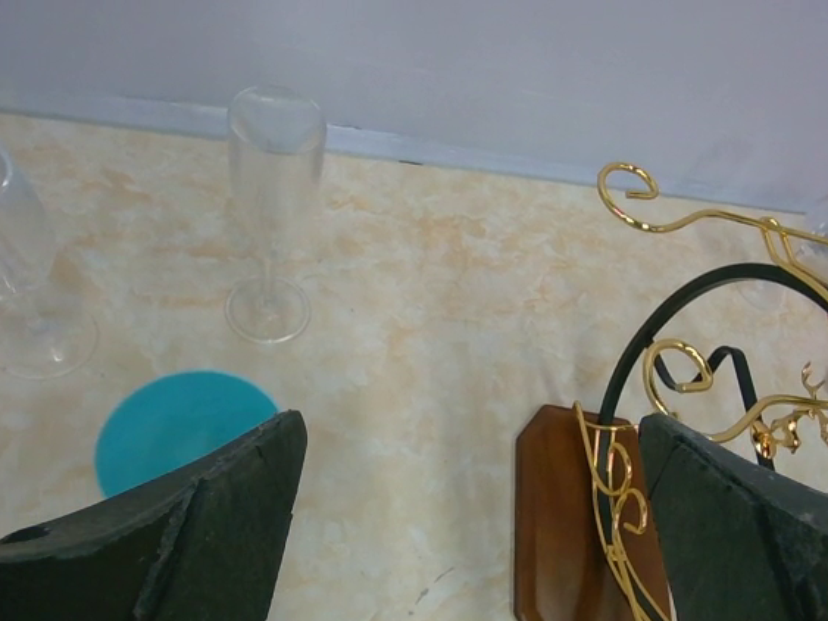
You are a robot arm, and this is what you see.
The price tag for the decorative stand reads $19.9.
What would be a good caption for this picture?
A gripper hovers over clear glasses, a teal disc and an ornate gold-scrolled stand.

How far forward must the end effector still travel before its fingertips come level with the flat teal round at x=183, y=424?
8.6 cm

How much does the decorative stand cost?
$19.9

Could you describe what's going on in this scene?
Two dark gripper fingers reach over a cream, marble-patterned surface with clear stemmed glasses and a flat teal disc on the left. On the right is an ornamental piece with curled gold metalwork, a black curved frame and a brown base. A pale wall runs along the back.

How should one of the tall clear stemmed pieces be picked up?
Gently, keeping it upright

